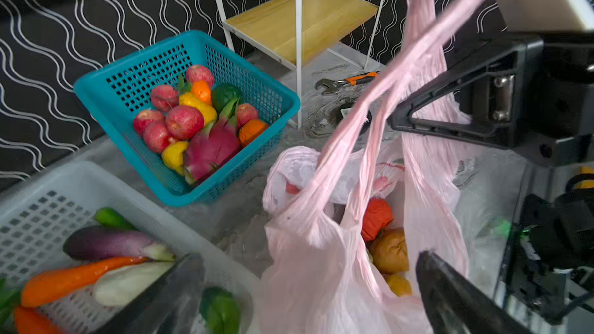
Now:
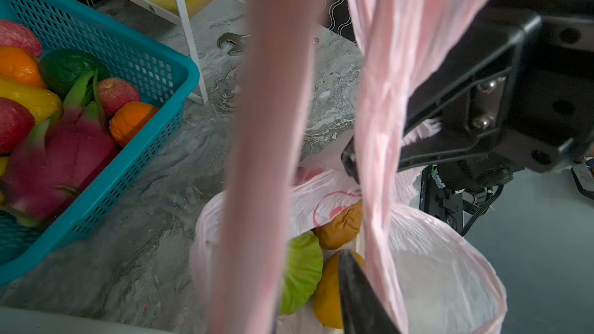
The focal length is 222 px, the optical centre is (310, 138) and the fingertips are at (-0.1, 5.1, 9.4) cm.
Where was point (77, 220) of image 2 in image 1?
[213, 185]
